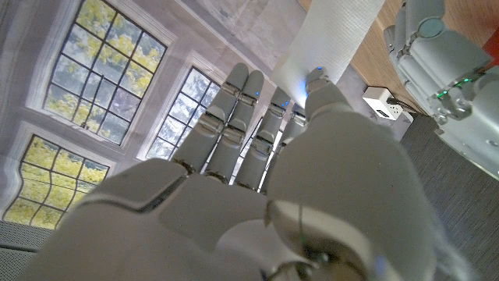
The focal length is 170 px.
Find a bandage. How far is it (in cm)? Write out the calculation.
Pixel: (331, 35)
Opposite edges: (299, 28), (351, 58)
Size in the image = sqrt((351 - 299)^2 + (58 - 28)^2) = 60 px
True size: about 4.0 cm
Depth = focal length * true size / size in the image = 170 * 4.0 / 60 = 11.3 cm
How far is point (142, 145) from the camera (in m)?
0.475
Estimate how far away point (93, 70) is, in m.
0.392
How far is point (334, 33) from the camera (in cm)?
11.3
